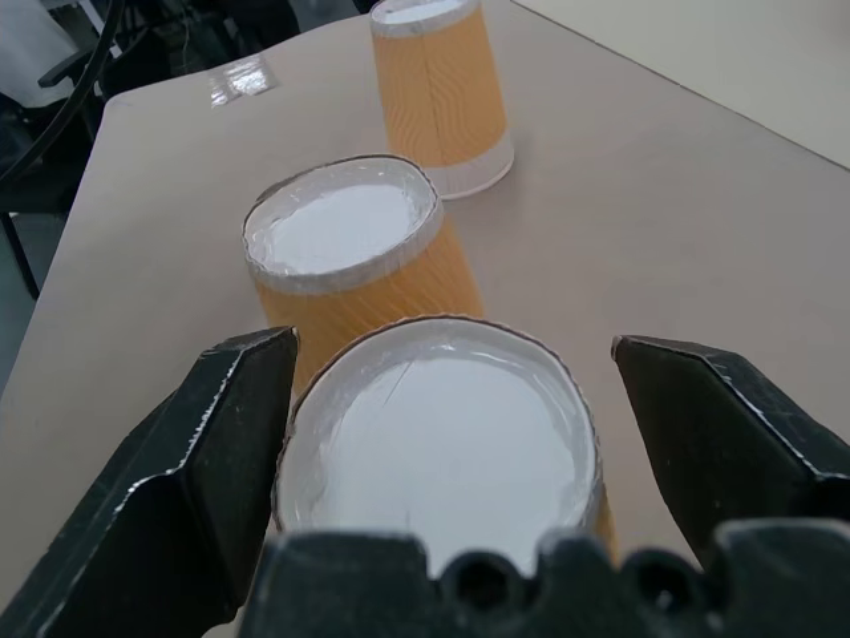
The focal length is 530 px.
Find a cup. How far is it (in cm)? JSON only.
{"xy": [352, 246], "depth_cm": 12.4}
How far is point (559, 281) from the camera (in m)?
0.216
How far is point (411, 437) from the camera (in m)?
0.084
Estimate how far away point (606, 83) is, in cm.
33.2
